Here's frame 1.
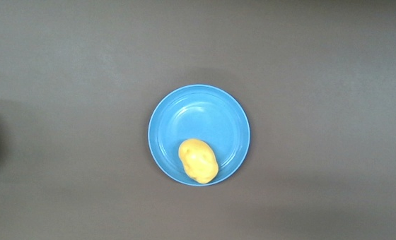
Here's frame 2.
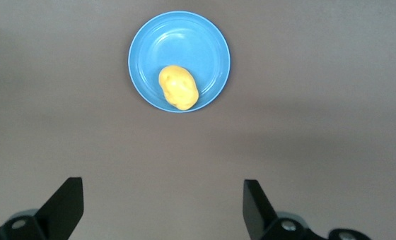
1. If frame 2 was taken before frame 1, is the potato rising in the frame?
No
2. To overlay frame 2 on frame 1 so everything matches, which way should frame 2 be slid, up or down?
Down
